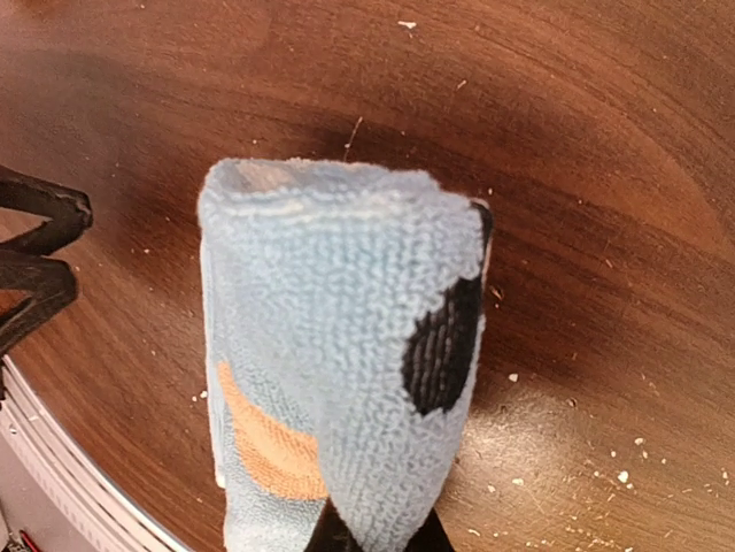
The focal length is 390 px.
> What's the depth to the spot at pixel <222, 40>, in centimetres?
Around 12.6 centimetres.
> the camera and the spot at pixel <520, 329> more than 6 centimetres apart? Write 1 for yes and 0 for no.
1
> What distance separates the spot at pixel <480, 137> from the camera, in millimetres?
I'd estimate 107 millimetres.
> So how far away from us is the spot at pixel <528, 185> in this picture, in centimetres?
The depth is 10.6 centimetres.
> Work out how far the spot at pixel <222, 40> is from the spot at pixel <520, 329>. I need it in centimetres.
Looks like 15.0 centimetres.
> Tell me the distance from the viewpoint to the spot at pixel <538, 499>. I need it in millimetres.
117 millimetres from the camera.
